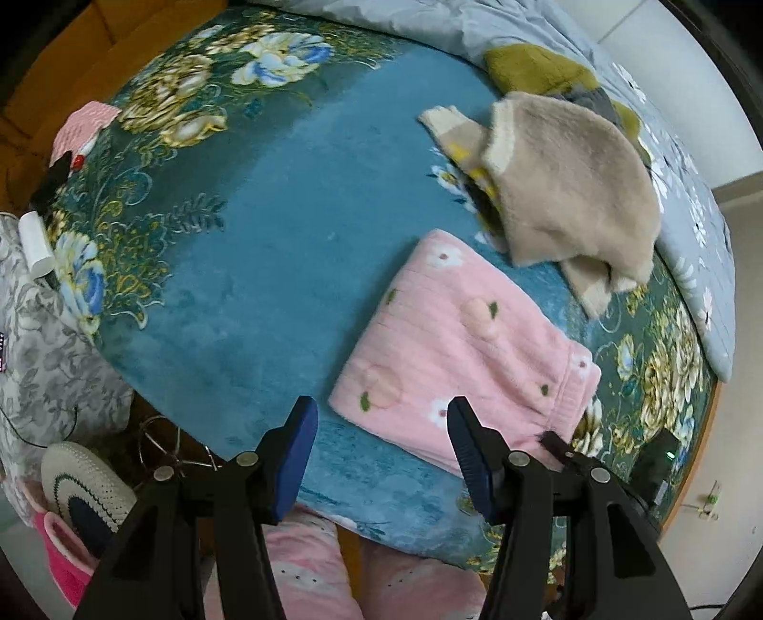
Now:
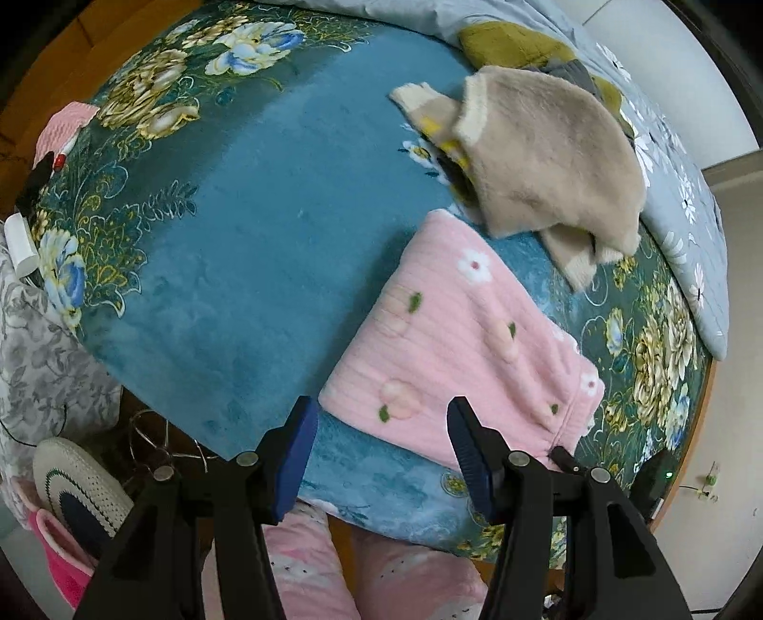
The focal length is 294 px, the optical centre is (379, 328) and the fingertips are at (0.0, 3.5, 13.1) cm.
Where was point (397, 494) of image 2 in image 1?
[415, 512]
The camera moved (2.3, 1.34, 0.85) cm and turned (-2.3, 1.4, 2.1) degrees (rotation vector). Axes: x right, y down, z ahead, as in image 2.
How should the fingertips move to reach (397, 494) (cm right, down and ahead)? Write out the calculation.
In image 1: (415, 512)
Lens distortion: too large to triangulate
Estimated depth ≈ 32.6 cm
Right of the camera ≈ 2.3 cm
Down from the camera ≈ 20.8 cm
Offset = (right, down, depth) - fingertips = (2.3, 20.8, 32.6) - (0.0, 3.5, 13.1) = (2.3, 17.3, 19.5) cm
Would closing now pinch that exact spot? no
